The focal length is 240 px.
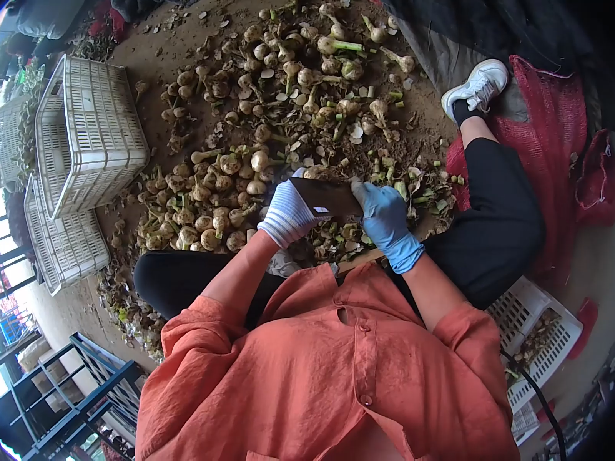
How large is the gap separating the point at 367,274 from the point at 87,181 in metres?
0.88

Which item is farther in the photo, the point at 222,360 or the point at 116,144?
the point at 116,144

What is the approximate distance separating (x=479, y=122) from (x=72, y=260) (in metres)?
1.56

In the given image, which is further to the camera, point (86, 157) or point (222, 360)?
point (86, 157)

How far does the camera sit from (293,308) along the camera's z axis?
1.239 feet

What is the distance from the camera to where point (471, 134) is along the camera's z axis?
1.267 feet

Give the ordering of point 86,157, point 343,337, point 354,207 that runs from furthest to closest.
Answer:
1. point 86,157
2. point 354,207
3. point 343,337

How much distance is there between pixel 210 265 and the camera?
44.5cm

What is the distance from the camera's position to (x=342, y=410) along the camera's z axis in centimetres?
16.0

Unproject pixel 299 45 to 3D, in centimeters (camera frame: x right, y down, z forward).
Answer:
(-0.8, -53.0, 52.6)

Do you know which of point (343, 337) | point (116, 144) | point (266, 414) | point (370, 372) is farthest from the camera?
point (116, 144)

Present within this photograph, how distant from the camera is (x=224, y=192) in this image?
66.7 centimetres

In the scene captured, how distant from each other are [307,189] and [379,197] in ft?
0.36

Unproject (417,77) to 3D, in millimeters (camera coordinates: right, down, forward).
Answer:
(331, -442, 525)

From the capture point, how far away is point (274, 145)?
2.113ft

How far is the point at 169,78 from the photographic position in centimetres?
64.2

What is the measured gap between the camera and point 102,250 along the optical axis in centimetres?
88.3

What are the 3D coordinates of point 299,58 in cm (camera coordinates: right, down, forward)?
(-0.9, -49.7, 54.9)

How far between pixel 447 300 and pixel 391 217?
0.489ft

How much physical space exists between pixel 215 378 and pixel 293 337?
0.329 ft

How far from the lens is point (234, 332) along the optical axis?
0.976 ft

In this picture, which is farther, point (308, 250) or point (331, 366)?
point (308, 250)

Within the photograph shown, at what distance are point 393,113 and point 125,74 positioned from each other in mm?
1092
